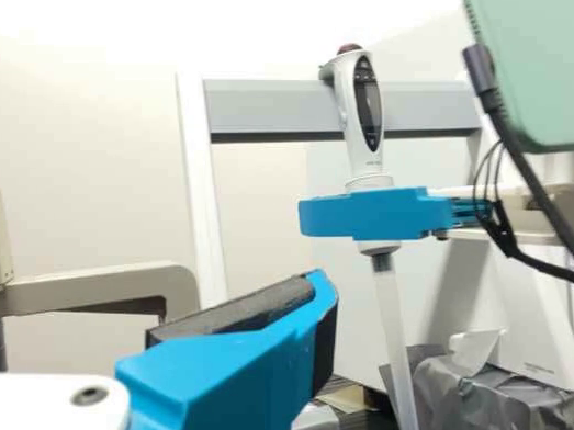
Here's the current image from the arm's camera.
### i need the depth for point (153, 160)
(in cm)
approx. 90.4 centimetres

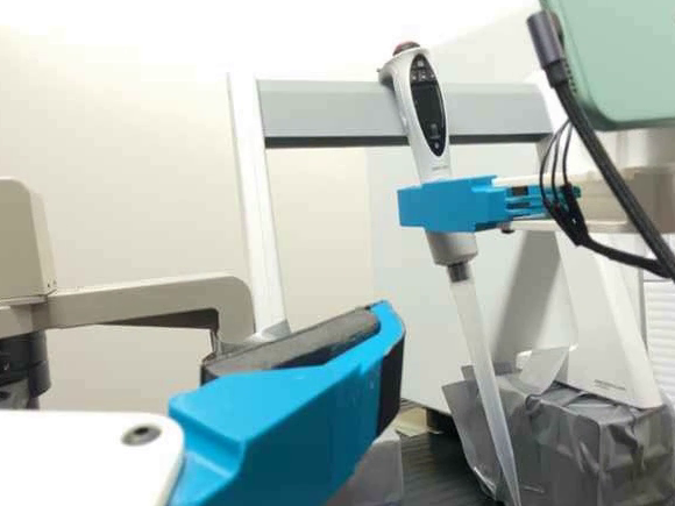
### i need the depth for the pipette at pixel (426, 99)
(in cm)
approx. 38.7 centimetres

